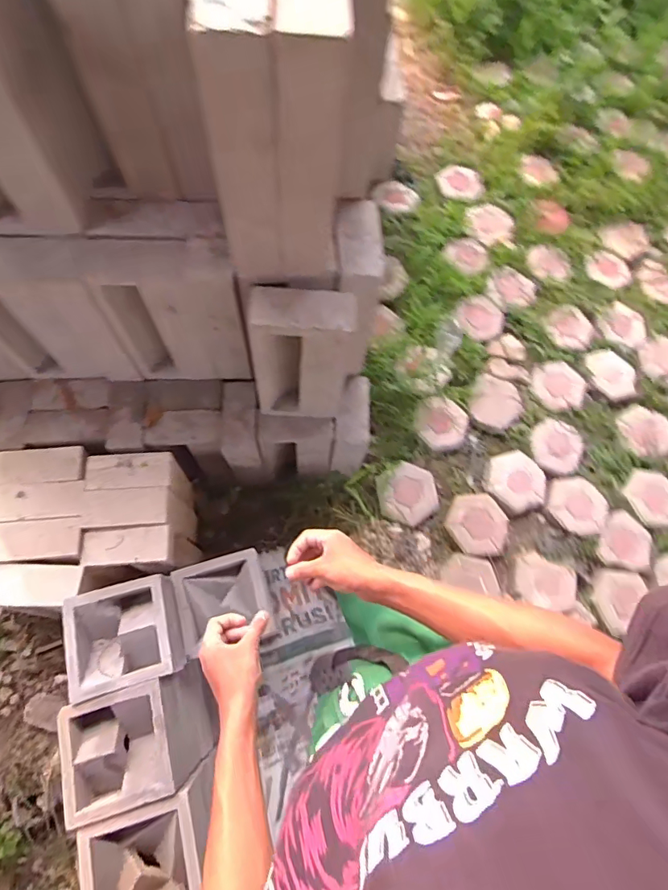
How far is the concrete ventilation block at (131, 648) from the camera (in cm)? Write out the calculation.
Edge pixels: (65, 653), (179, 621)
Real size: about 25.7 cm
Size in pixels = sqrt((179 - 65)^2 + (653 - 621)^2) = 118 px
Focal length: about 450 px
Distance = focal length * real size / size in pixels = 450 * 25.7 / 118 = 98.0 cm
